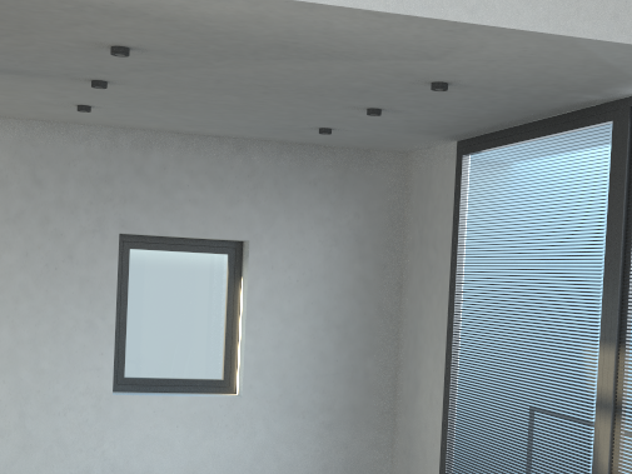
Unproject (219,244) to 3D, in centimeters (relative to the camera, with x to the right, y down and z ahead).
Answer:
(-69, 6, 795)

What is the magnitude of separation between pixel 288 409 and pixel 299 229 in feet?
4.22

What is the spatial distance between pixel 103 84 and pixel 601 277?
8.78 ft

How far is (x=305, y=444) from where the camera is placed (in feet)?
25.9

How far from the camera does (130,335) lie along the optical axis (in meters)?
7.77

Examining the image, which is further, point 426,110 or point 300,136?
point 300,136

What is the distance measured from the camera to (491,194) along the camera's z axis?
6771 millimetres

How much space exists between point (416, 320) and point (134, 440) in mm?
2120

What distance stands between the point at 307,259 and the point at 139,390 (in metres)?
1.50

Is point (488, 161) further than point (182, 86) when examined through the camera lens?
Yes

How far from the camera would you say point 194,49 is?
4.80 meters

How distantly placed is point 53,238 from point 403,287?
2.48 metres

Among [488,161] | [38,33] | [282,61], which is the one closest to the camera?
[38,33]

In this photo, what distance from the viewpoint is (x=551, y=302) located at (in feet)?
19.5

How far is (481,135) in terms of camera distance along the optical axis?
693 cm

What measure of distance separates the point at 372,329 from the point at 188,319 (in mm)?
1329

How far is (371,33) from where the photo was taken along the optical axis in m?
4.31

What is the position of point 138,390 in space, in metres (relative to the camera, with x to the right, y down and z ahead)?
(-1.25, 1.08, 7.76)

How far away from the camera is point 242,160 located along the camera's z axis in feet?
25.6

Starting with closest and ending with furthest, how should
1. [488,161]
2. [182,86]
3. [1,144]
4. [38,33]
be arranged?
[38,33], [182,86], [488,161], [1,144]

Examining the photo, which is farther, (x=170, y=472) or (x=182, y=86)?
(x=170, y=472)

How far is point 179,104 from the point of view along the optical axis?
636 centimetres

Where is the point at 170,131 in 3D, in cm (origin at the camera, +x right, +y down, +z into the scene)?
(-98, -71, 762)
